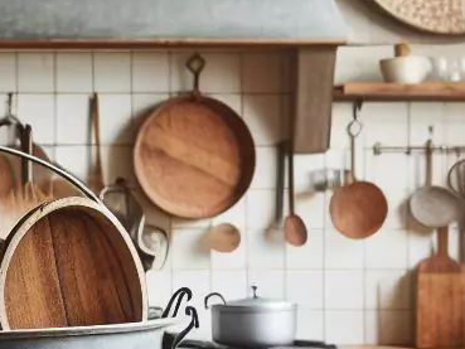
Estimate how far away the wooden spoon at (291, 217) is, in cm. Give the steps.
Edge pixels: (288, 150), (305, 244)
Physical size parallel to the image plane ≈ 27.5 cm
Size in pixels = √((305 − 288)² + (244 − 150)²) = 96 px
Focal length ≈ 1530 px
Depth = focal length × physical size ÷ size in pixels = 1530 × 27.5 ÷ 96 = 438.3 cm
